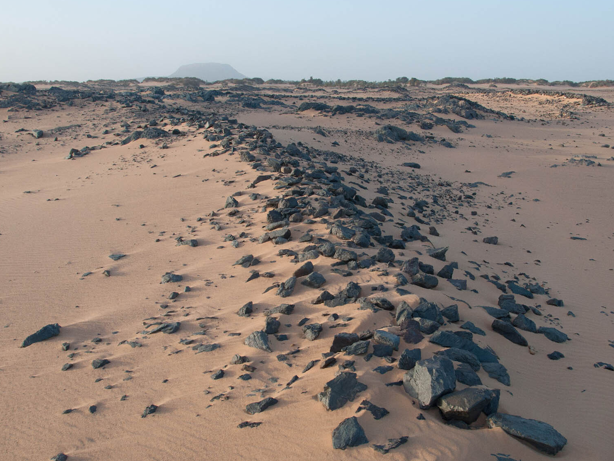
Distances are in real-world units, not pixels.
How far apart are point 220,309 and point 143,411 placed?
160 centimetres

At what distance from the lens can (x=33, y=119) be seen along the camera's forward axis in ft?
65.3

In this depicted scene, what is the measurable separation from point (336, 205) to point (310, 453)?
508cm

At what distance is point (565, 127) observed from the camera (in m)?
22.0

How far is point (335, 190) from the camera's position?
8.17m

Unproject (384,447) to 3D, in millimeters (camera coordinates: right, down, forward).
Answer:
(504, 1388, 2618)

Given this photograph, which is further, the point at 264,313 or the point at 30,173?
the point at 30,173

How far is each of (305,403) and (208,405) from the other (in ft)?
2.59

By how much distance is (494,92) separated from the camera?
38474 mm

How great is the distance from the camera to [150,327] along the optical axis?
462 centimetres

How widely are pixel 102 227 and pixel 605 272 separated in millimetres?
9036

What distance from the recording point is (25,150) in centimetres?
1589

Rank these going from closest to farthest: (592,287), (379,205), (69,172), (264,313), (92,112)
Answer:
(264,313) < (592,287) < (379,205) < (69,172) < (92,112)

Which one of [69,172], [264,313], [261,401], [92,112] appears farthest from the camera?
[92,112]

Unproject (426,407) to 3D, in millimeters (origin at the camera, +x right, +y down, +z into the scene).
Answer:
(869, 1281, 2925)

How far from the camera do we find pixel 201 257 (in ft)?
20.7

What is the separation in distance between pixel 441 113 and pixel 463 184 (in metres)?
13.0

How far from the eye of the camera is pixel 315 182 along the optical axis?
28.6 ft

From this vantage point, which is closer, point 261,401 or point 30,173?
point 261,401

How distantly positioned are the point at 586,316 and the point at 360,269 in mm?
3185

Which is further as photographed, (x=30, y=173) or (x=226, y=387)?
(x=30, y=173)

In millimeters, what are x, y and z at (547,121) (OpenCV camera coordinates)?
(14312, -6446, 23396)

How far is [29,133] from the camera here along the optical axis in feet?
58.1
